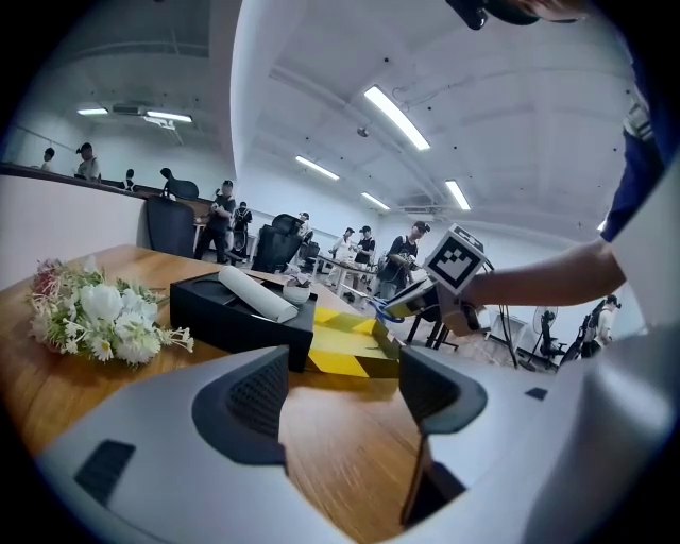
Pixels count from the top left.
[INFO] sensor-to-surface at 337,200 distance: 5167 mm
[INFO] the scissors at 384,309 or the box at 341,347 nearer camera: the scissors
[INFO] line length the box at 341,347 to the scissors at 384,309: 133 mm
[INFO] the surface at 419,152 camera range: 2850 mm
[INFO] 3D distance between the surface at 338,320 and the surface at 272,339: 236 mm
[INFO] farther object (the surface at 295,321 | the surface at 272,339): the surface at 295,321
